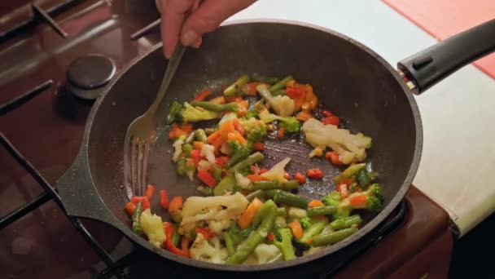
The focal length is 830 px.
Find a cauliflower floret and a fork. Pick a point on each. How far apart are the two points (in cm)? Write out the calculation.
Cauliflower floret: pixel (337, 140), depth ≈ 64.9 cm
Fork: pixel (145, 134), depth ≈ 66.4 cm
Difference across the image ≈ 15.2 cm
Depth difference = 66.4 - 64.9 = 1.5 cm
Total distance = √(difference across the image² + depth difference²) = √(15.2² + 1.5²) = 15.3 cm
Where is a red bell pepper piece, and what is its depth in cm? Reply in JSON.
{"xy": [169, 241], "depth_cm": 59.3}
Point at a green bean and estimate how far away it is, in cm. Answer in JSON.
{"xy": [254, 238], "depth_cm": 58.3}
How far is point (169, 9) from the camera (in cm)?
58.5
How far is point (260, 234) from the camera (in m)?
0.59
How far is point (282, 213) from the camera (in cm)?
61.0
